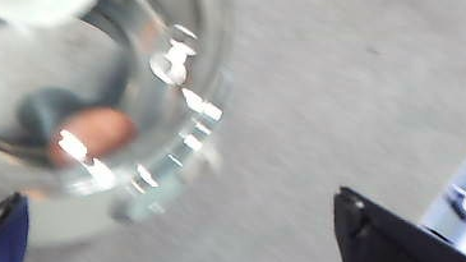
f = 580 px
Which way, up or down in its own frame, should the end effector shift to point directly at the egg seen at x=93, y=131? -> It's down in the gripper's frame.
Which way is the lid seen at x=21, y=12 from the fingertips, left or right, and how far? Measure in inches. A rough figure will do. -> That's 3 in to the left.
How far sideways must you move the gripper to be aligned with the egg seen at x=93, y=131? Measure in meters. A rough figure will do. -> Looks like 0.06 m to the left.
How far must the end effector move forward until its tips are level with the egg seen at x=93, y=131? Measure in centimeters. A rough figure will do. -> The egg seen at x=93, y=131: 24 cm.
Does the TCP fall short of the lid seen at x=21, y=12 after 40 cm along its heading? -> No.
